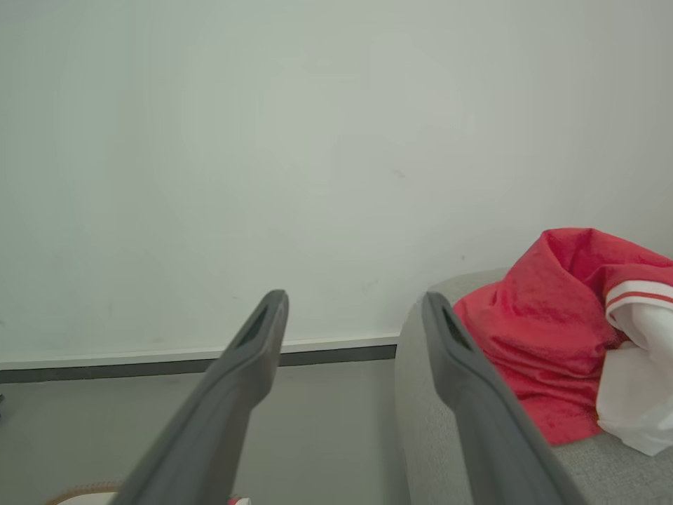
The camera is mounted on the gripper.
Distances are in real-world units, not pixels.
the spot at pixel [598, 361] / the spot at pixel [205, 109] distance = 64.1 cm
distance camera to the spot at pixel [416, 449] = 35.9 cm
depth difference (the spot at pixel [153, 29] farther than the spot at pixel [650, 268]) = 35.9 cm
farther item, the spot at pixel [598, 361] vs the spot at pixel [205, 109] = The spot at pixel [205, 109]
